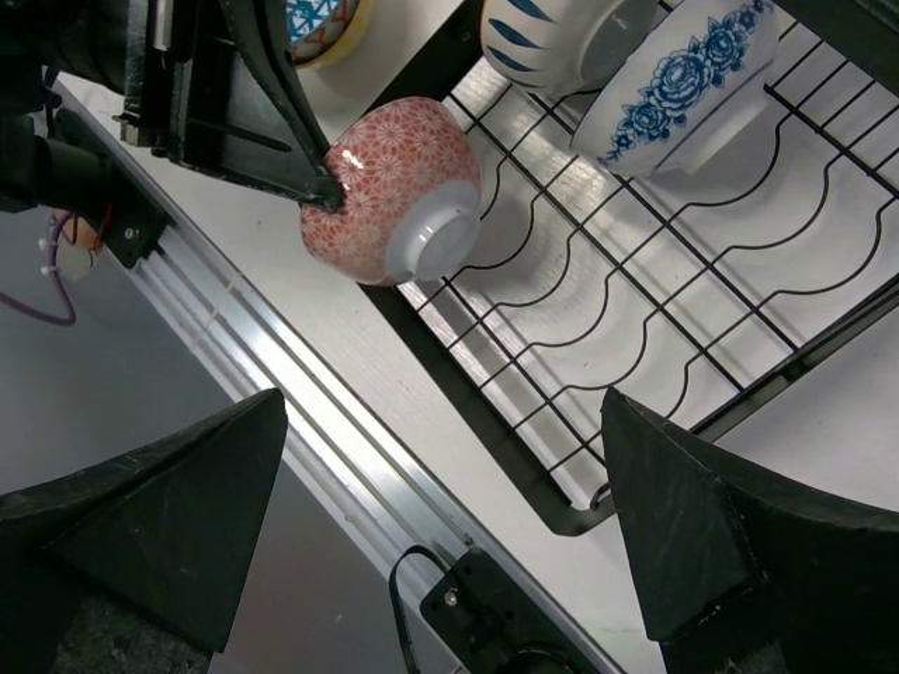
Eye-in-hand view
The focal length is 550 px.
Would cropping away the right half of this picture keep the part of the dish rack at (x=684, y=291) in view?
a. yes b. no
b
Scanning this image left to right, as in English, would you reach the dish rack at (x=684, y=291) after or before the centre?
a. after b. before
a
